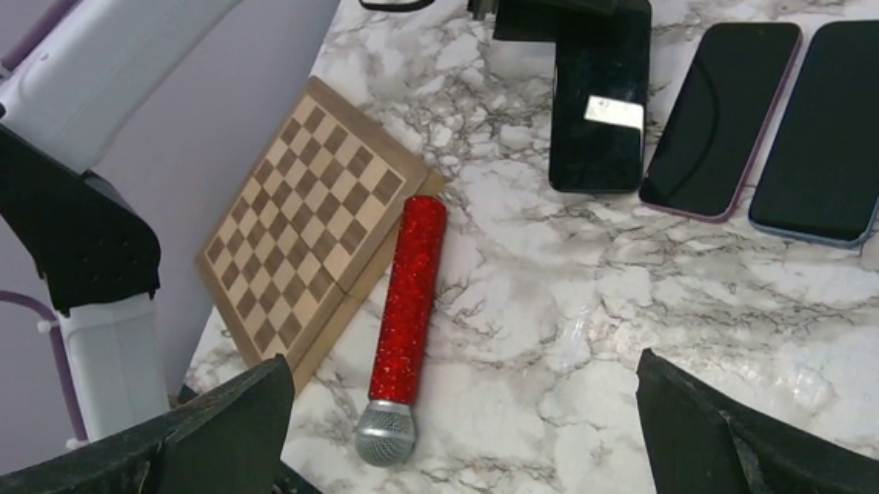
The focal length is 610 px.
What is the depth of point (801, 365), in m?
0.35
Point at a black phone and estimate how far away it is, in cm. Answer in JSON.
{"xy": [602, 96], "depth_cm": 45.4}
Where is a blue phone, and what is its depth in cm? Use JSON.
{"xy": [845, 128], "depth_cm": 36.9}
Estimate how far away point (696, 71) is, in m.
0.44
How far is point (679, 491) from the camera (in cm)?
11.6
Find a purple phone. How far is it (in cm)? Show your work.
Pixel: (719, 119)
Edges: (681, 211), (759, 23)
Apparent size = sqrt((759 - 681)^2 + (211 - 23)^2) = 204 px
Physical size ≈ 14.5 cm
Distance from the camera = focal length * physical size / apparent size = 610 * 14.5 / 204 = 43.4 cm
